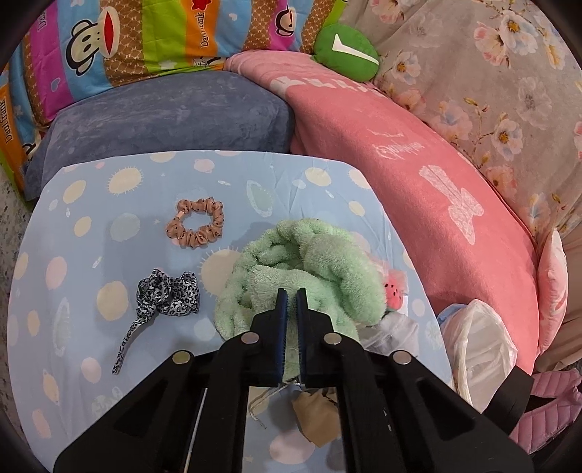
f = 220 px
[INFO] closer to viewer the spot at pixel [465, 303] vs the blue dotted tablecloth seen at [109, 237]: The blue dotted tablecloth seen at [109, 237].
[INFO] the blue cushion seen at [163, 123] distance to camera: 39.8 cm.
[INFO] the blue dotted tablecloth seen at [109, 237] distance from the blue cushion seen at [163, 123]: 31.4 cm.
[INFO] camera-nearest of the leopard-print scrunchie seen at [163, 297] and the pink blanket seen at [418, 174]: The leopard-print scrunchie.
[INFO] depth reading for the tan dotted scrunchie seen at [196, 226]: 27.0 cm.
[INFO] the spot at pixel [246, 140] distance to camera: 58.2 cm.
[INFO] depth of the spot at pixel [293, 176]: 37.9 cm.
